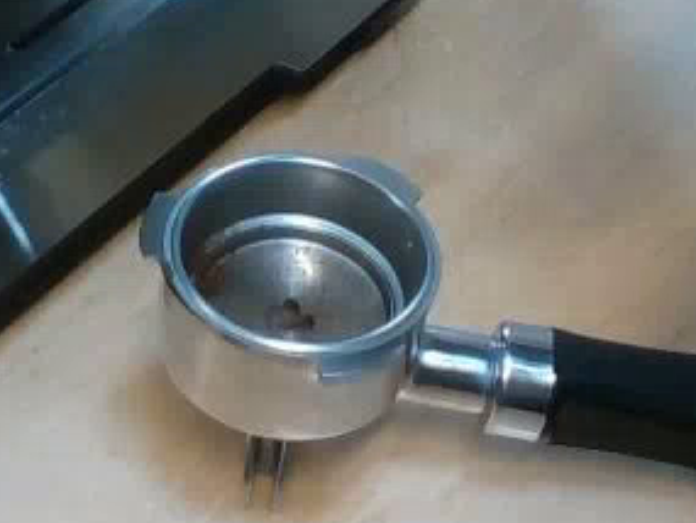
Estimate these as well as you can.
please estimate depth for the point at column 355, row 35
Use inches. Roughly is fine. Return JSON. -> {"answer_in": 18}
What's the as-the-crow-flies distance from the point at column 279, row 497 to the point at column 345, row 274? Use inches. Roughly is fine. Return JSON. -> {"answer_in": 2}
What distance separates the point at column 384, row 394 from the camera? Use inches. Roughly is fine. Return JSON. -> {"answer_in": 12}
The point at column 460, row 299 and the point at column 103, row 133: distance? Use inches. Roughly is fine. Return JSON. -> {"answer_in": 4}
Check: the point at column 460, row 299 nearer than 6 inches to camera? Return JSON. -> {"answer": false}
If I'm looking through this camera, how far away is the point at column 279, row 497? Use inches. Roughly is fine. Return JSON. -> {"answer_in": 14}
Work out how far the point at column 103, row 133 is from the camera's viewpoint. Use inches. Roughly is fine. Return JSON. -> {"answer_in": 14}
